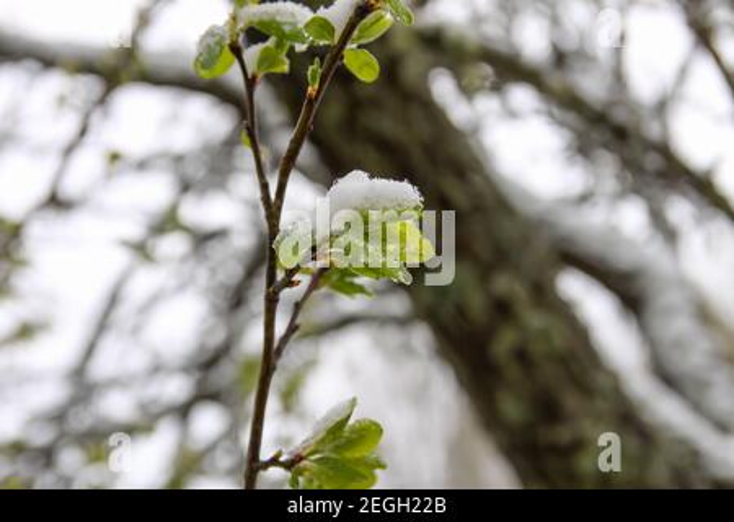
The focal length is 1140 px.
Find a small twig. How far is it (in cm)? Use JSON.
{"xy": [253, 132], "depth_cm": 29.6}
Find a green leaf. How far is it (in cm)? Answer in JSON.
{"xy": [340, 473], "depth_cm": 30.5}
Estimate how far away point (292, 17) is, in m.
0.295
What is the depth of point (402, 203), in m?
0.285
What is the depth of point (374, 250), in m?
0.279
